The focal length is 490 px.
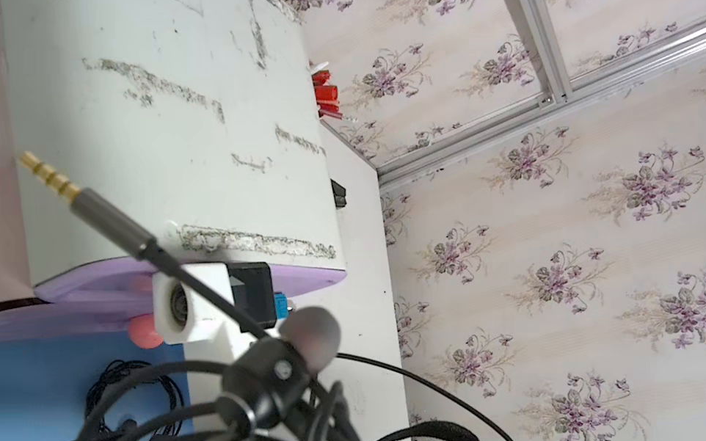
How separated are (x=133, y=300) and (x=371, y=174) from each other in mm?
770

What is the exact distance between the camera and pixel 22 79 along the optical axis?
245 millimetres

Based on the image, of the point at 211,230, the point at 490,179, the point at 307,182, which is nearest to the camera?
the point at 211,230

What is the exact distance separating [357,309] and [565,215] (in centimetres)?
42.3

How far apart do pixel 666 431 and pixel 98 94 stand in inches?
33.01

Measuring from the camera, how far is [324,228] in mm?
351

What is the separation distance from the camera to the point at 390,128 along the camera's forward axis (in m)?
1.013

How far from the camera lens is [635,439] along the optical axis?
28.21 inches

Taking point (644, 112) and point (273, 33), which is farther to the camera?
point (644, 112)

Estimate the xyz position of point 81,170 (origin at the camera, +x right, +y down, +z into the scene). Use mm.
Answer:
(-114, -18, 224)

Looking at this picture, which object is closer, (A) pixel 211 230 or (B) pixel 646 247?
(A) pixel 211 230

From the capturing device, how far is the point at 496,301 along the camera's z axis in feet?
3.001

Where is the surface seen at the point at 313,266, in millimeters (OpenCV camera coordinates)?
(-25, 30, 325)

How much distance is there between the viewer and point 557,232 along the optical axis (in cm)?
89.5

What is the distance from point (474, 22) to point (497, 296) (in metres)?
0.444

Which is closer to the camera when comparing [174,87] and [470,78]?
[174,87]

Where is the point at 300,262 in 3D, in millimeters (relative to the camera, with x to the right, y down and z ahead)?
(-32, 26, 314)

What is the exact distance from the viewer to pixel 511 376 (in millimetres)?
854

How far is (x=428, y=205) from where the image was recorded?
1.062 m

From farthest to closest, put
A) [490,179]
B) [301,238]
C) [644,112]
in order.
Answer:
[490,179], [644,112], [301,238]

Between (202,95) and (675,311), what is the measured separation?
786mm

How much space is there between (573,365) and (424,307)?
1.008 ft

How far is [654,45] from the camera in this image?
34.52 inches
